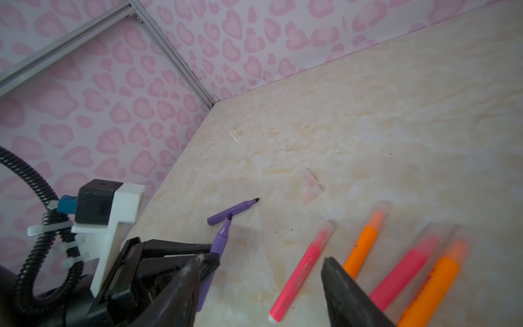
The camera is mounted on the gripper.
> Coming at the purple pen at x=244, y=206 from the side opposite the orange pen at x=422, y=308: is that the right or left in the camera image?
Left.
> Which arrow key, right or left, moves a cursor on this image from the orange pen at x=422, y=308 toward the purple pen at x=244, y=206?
Left.
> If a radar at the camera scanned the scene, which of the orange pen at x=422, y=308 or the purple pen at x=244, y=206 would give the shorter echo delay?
The orange pen.
